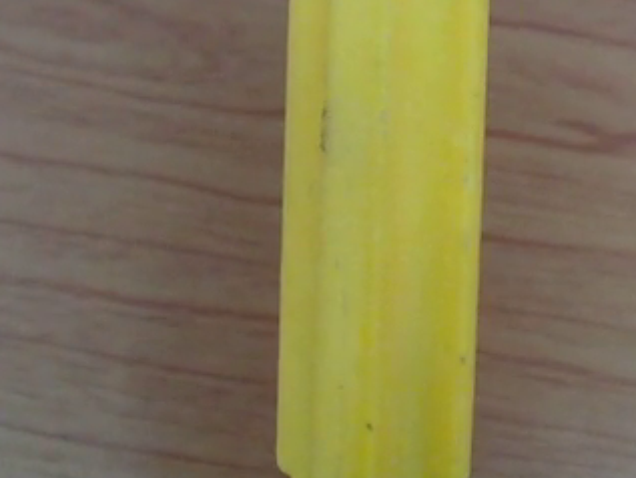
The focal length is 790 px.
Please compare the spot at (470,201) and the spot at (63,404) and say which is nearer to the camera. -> The spot at (470,201).
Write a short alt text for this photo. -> Close-up of a long yellow object with small dark marks against a brown wood-grain surface.
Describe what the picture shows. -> A straight-sided yellow piece with faint lengthwise ridges and a few dark scuffs runs down the frame from the top edge, in front of a brown surface with a reddish wood grain.
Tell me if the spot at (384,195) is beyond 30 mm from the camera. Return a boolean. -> True
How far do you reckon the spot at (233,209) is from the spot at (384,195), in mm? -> Approx. 32 mm.
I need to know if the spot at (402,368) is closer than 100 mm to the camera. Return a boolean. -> True
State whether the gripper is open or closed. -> No gripper jaws can be clearly made out in this view, so it isn't possible to tell whether the gripper is open or closed.
